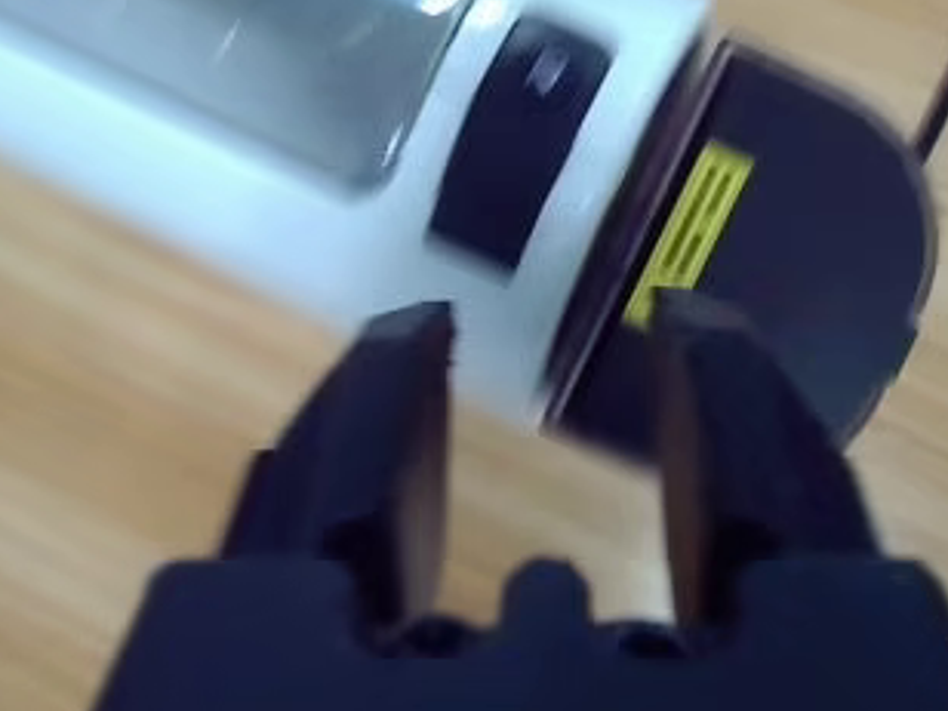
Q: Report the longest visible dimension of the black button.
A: Best guess, 46 millimetres.
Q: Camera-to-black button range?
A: It's roughly 170 millimetres from the lens.
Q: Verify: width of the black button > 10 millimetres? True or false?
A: true
